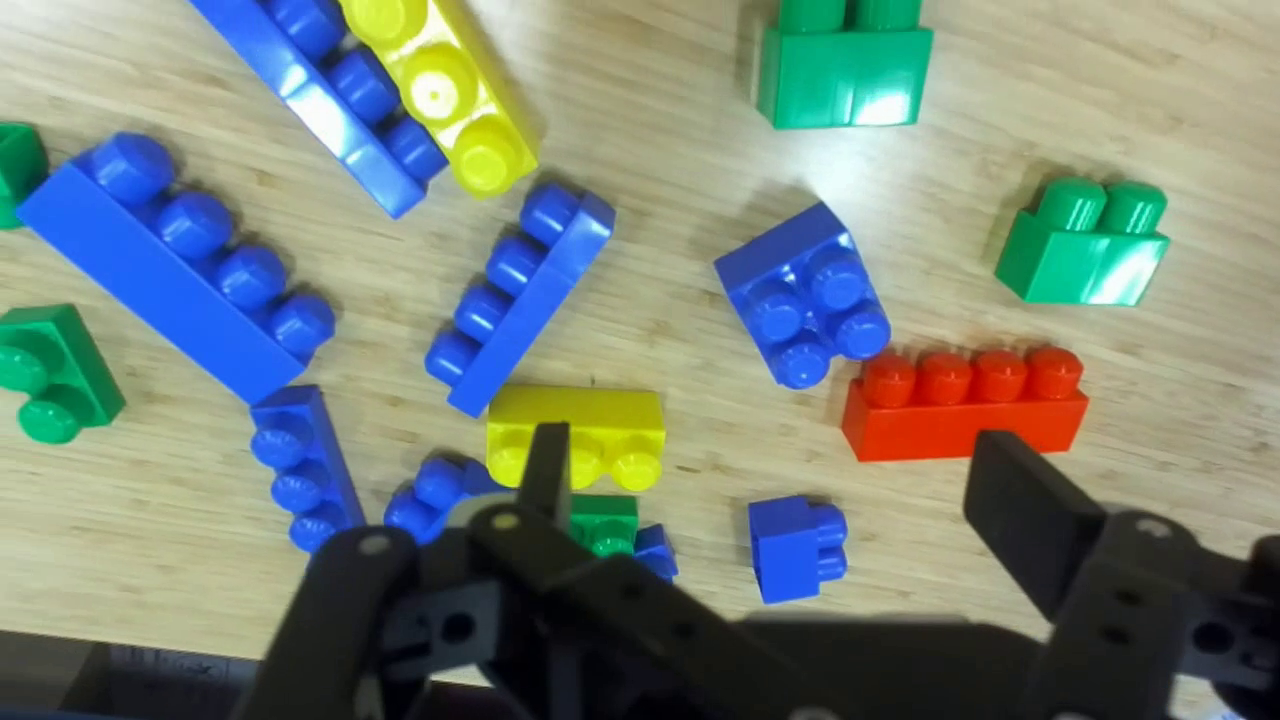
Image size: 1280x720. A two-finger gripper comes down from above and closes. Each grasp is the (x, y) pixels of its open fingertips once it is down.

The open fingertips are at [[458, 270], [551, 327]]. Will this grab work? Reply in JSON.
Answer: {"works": true}

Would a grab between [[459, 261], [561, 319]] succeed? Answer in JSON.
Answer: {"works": true}

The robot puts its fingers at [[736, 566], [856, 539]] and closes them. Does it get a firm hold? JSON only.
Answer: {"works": true}

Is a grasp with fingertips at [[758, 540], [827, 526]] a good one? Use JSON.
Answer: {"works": false, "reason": "too_narrow"}

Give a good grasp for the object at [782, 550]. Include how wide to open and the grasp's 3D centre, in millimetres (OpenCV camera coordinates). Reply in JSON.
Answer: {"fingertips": [[736, 543], [853, 524]], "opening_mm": 79, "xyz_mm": [105, 115, 496]}

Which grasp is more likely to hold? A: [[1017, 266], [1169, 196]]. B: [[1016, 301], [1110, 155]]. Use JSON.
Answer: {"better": "B", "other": "finger_hits_object"}

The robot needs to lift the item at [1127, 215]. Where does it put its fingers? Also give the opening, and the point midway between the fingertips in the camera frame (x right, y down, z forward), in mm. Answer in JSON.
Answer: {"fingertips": [[1011, 299], [1146, 161]], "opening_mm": 90, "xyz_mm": [229, -68, 385]}

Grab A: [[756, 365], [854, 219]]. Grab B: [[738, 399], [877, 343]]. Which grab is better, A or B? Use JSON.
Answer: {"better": "A", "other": "slips"}

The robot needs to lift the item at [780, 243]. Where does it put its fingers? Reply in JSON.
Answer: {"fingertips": [[729, 337], [881, 257]]}

